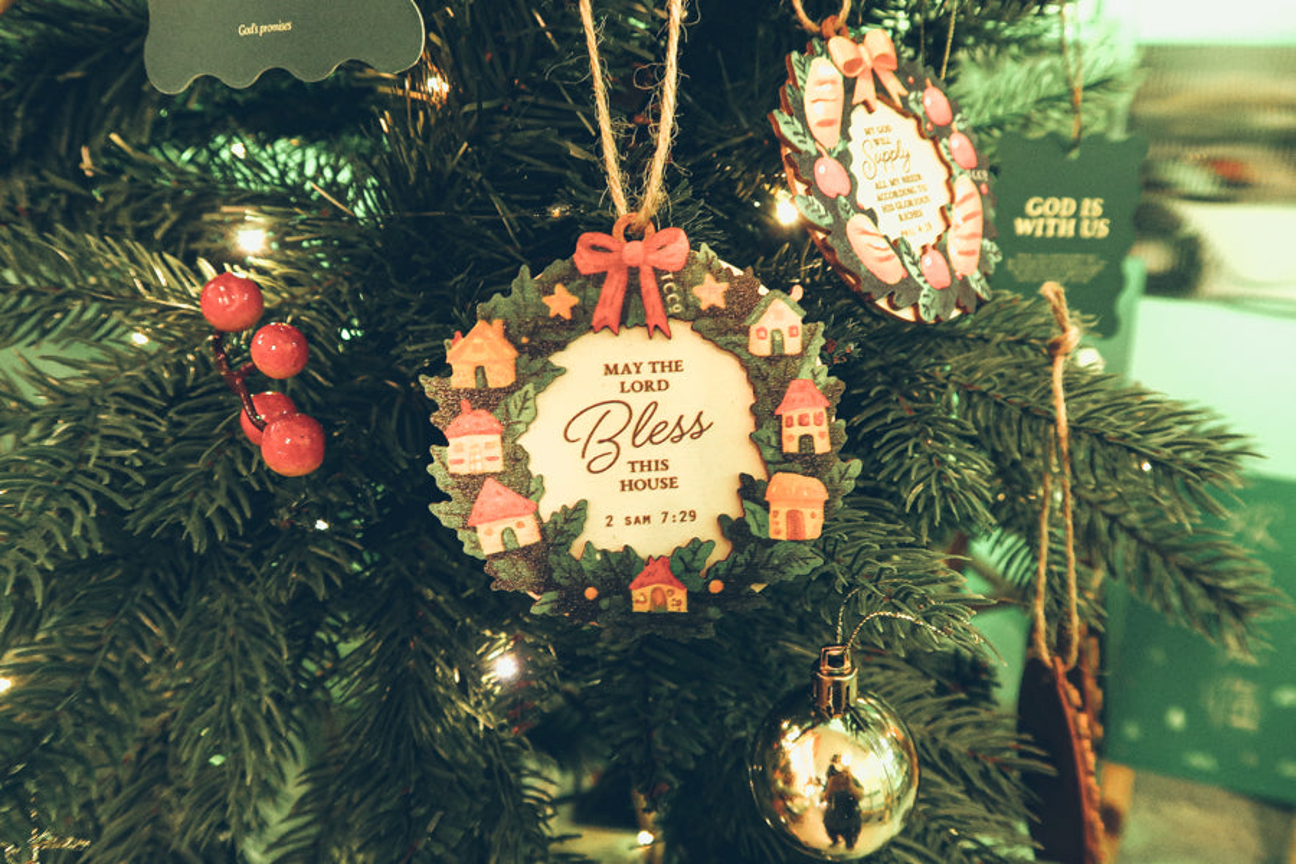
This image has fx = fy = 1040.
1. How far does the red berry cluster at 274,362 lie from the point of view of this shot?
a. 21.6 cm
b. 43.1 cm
a
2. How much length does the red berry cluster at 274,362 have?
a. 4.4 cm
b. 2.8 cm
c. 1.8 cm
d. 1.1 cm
a
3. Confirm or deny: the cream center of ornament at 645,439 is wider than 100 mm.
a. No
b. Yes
a
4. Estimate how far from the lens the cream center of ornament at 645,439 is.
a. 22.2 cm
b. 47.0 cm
a
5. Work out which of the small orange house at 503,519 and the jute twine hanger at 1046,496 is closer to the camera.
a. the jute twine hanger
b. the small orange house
b
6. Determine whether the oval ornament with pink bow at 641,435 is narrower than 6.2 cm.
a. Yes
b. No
b
